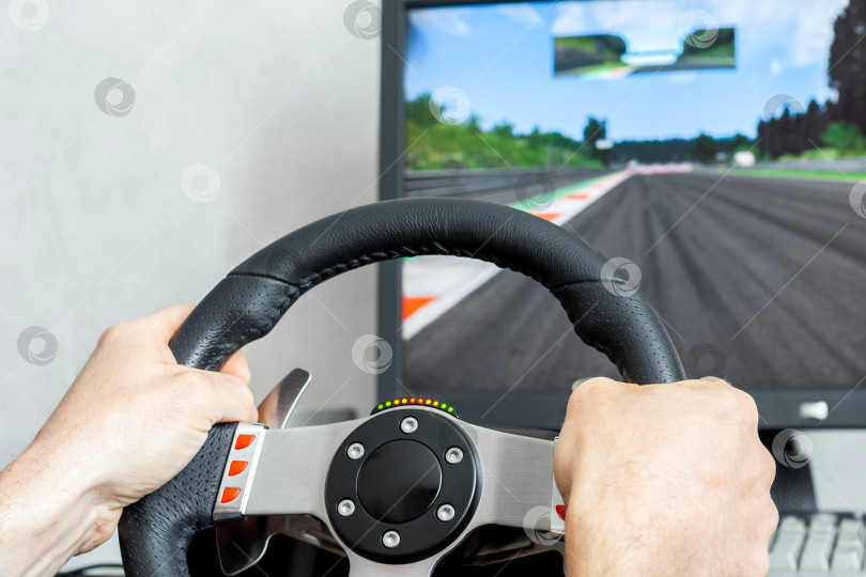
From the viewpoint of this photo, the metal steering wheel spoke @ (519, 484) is five hundred twenty-seven millimetres away.
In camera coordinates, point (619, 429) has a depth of four hundred eighty-four millimetres.
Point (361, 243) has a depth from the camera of five hundred ninety-two millimetres.
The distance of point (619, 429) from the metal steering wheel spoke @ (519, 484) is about sixty-eight millimetres.
